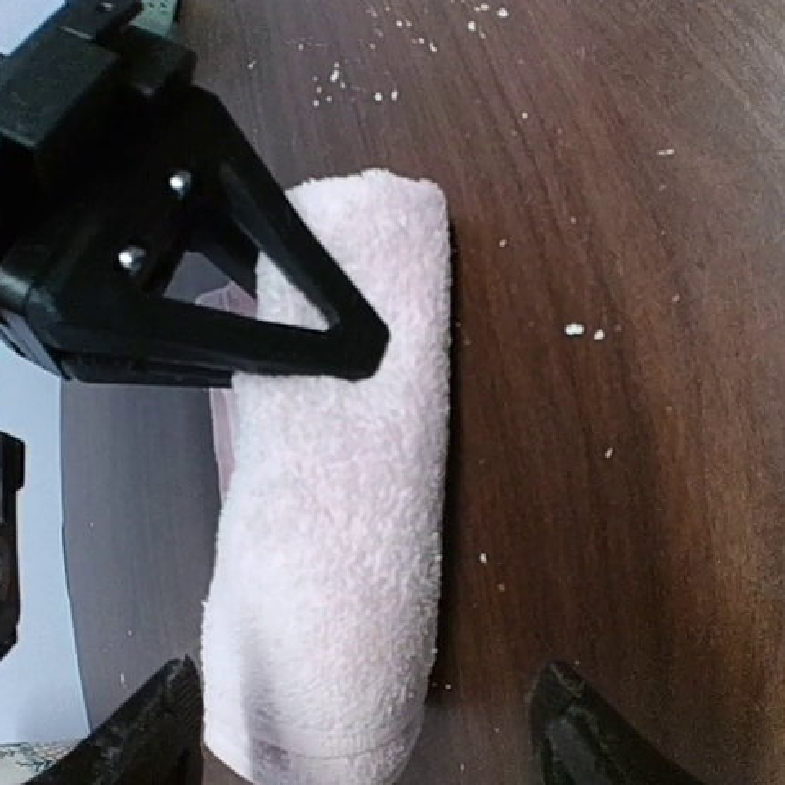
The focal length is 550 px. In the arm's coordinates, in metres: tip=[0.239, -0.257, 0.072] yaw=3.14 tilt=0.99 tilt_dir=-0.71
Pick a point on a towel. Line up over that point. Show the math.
Towel: pixel (324, 587)
Spot straight below the gripper: (535, 635)
Gap right in the picture: about -0.017 m
Gap up in the picture: about 0.018 m
Picture right, in the arm's axes = (cos(yaw), sin(yaw)) = (cos(3.14), sin(3.14)) = (-1.000, 0.002)
Picture up, in the arm's axes = (-sin(yaw), cos(yaw)) = (-0.002, -1.000)
Move = gap right * picture right + gap up * picture up = -0.017 * (-1.000, 0.002) + 0.018 * (-0.002, -1.000) = (0.017, -0.018) m
New position = tip + move = (0.239, -0.257) + (0.017, -0.018) = (0.256, -0.275) m
Distance to move = sqrt(0.017^2 + (-0.018)^2) = 0.025 m
Lined up before the move (within 0.02 m)? 0.025 >= 0.02, so no
